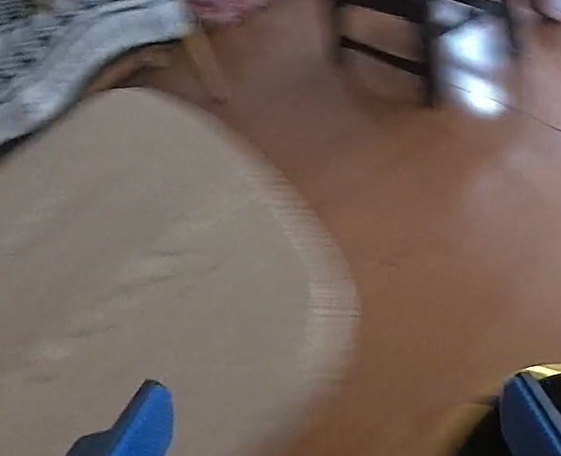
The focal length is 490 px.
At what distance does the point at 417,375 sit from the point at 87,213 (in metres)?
0.497

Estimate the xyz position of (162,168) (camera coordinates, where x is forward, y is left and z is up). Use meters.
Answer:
(0.393, 0.098, 0.049)

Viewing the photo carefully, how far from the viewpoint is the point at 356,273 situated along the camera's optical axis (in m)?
0.813

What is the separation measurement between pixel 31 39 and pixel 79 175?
32.01 inches

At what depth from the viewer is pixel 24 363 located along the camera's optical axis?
0.982ft

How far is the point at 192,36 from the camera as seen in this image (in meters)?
1.249

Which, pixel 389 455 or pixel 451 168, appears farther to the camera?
pixel 451 168

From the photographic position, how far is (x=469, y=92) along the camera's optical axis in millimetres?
1058

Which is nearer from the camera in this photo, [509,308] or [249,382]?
[249,382]

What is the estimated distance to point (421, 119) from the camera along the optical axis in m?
1.038

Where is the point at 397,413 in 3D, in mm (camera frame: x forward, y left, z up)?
(622, -158, -257)

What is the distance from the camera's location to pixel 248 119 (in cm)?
127.9

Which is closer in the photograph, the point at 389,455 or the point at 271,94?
the point at 389,455

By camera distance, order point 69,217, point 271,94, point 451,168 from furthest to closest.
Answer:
point 271,94 → point 451,168 → point 69,217

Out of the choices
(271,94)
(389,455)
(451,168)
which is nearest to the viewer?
(389,455)

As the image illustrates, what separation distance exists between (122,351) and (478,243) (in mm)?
654

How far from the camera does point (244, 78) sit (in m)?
1.459

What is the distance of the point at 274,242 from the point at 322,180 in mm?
730

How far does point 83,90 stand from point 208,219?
0.964 m

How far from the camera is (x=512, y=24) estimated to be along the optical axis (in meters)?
1.046

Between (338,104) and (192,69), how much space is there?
28.49 inches

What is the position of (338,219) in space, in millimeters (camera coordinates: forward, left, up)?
(916, -109, 17)

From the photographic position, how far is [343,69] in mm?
1304
